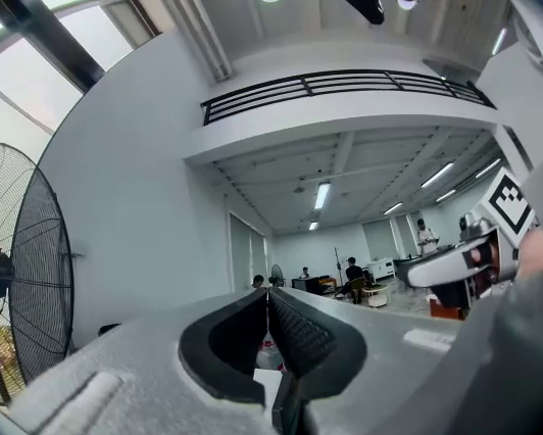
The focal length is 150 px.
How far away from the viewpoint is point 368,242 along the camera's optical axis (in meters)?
5.262

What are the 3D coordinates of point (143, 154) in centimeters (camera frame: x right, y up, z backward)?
(-110.4, 53.4, -104.0)

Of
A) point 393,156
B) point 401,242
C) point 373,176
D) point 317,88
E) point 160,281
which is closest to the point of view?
point 160,281

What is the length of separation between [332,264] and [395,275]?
9.486ft

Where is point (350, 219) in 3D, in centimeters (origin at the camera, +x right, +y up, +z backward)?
(285.9, -6.7, -522.0)

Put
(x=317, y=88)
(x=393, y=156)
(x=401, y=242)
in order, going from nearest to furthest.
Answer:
(x=317, y=88)
(x=393, y=156)
(x=401, y=242)

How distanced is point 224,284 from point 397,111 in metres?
3.140

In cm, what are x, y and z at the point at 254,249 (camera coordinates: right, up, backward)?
(-49.1, -94.3, -443.7)

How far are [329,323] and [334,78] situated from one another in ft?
9.489

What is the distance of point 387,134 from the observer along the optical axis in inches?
75.41

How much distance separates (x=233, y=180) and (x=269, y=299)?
2.784 m

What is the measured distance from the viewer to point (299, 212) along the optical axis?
15.300 ft

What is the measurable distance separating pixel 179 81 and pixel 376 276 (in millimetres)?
7703

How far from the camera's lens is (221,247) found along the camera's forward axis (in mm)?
2259

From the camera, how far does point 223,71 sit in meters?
2.462

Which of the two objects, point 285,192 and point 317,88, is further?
point 285,192

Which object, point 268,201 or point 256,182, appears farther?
point 268,201

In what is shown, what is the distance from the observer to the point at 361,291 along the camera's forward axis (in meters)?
3.635

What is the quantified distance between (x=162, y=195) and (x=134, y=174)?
339mm

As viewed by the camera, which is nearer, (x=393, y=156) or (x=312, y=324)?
(x=312, y=324)

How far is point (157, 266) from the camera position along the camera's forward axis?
106.0cm

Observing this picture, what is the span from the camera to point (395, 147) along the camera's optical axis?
2.215m

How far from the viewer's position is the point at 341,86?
1718mm
